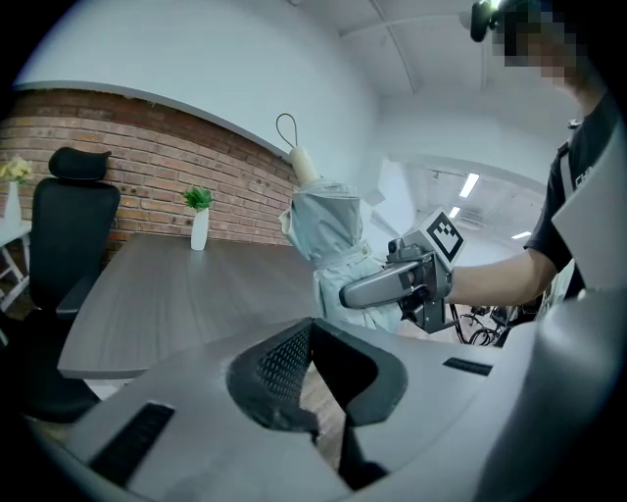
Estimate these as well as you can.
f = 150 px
- Tell me the distance between the camera and point (315, 151).
A) 106cm
B) 271cm
C) 169cm
- A) 106cm
- Could you estimate how far point (261, 199) is from the camera?
A) 102cm
B) 176cm
- A) 102cm
- Please tell me the depth of point (281, 212) as seen from the camera.
A) 118cm
B) 228cm
- A) 118cm
- Estimate depth: point (176, 225).
A) 39cm
B) 67cm
- B) 67cm
- Which object has the greater depth, point (228, 254) or point (212, 333)?
A) point (228, 254)
B) point (212, 333)
- A) point (228, 254)
- Can you tell how far point (256, 308) is from the camera?
A) 85cm
B) 18cm
C) 8cm
D) 39cm
- D) 39cm
- Next, the distance between point (228, 254) and point (281, 212).
A) 132cm
B) 61cm
C) 28cm
- B) 61cm
